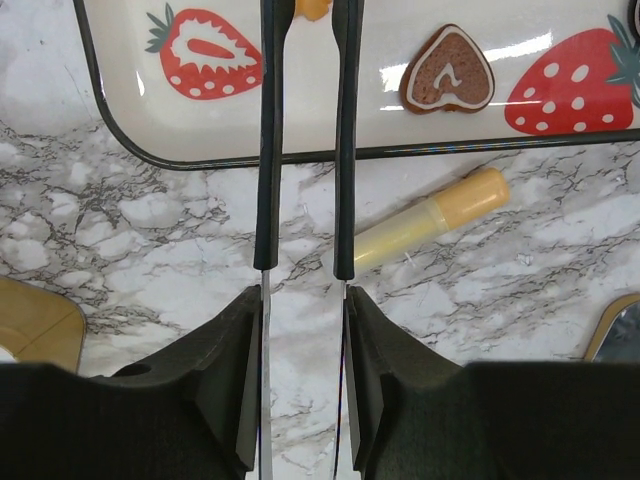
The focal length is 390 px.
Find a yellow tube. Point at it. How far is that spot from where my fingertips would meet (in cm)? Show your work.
Where the fingertips would meet: at (305, 294), depth ≈ 14.9 cm
Yellow tube: at (432, 212), depth ≈ 23.0 cm
Ahead = object depth - fingertip depth = 23.0 - 14.9 = 8.1 cm
Right of the fingertips ≈ 7.1 cm
Down from the fingertips ≈ -3.8 cm
Distance = sqrt(ahead^2 + right^2 + down^2) = sqrt(8.1^2 + 7.1^2 + (-3.8)^2) = 11.4 cm
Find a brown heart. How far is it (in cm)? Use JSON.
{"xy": [447, 73], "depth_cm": 20.9}
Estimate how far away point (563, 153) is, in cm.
23.5
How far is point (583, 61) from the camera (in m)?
0.21
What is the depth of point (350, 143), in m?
0.13
